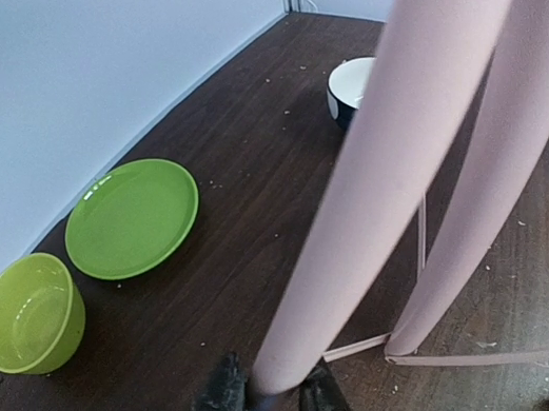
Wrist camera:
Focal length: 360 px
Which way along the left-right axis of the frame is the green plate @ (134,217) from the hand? Left
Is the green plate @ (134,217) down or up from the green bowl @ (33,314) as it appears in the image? Up
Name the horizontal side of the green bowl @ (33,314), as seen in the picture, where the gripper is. Right
